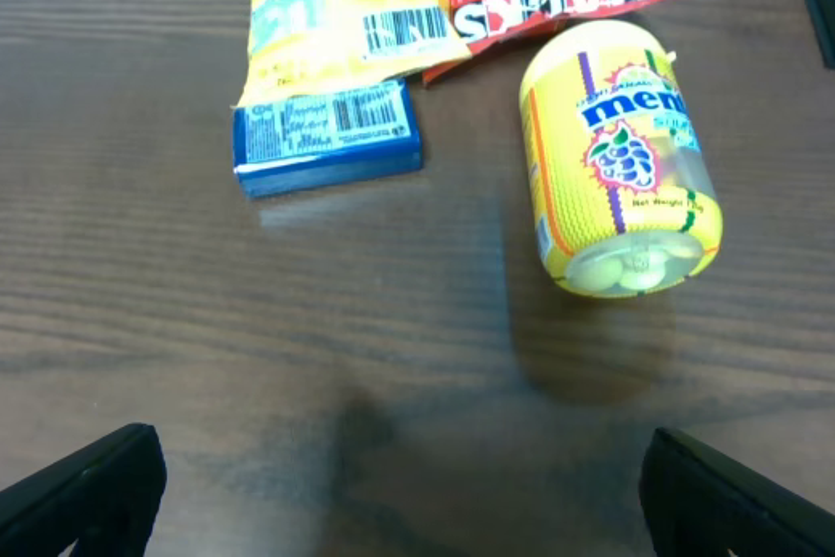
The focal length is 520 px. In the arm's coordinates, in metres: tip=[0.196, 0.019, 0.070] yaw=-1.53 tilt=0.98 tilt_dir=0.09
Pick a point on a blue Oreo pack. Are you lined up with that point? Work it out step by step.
Blue Oreo pack: pixel (331, 138)
Where the gripper would land if lowered vertically: (412, 502)
Offset right in the image ≈ -0.033 m
Offset up in the image ≈ 0.133 m
Image right, in the arm's axes = (cos(yaw), sin(yaw)) = (cos(-1.53), sin(-1.53)) = (0.041, -0.999)
Image up, in the arm's axes = (-sin(yaw), cos(yaw)) = (0.999, 0.041)
Move = offset right · image right + offset up · image up = -0.033 · (0.041, -0.999) + 0.133 · (0.999, 0.041) = (0.132, 0.038) m
New position = tip + move = (0.196, 0.019) + (0.132, 0.038) = (0.328, 0.057) m
Distance to move = √(0.132² + 0.038²) = 0.137 m
Lined up (within 0.02 m)? 0.137 ≥ 0.02, so no
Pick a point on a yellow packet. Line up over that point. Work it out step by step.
Yellow packet: pixel (346, 32)
Where the gripper would land if lowered vertically: (412, 502)
Offset right in the image ≈ -0.028 m
Offset up in the image ≈ 0.190 m
Image right, in the arm's axes = (cos(yaw), sin(yaw)) = (cos(-1.53), sin(-1.53)) = (0.041, -0.999)
Image up, in the arm's axes = (-sin(yaw), cos(yaw)) = (0.999, 0.041)
Move = offset right · image right + offset up · image up = -0.028 · (0.041, -0.999) + 0.190 · (0.999, 0.041) = (0.189, 0.036) m
New position = tip + move = (0.196, 0.019) + (0.189, 0.036) = (0.385, 0.055) m
Distance to move = √(0.189² + 0.036²) = 0.192 m
Lined up to begin with (within 0.02 m)? 0.192 ≥ 0.02, so no
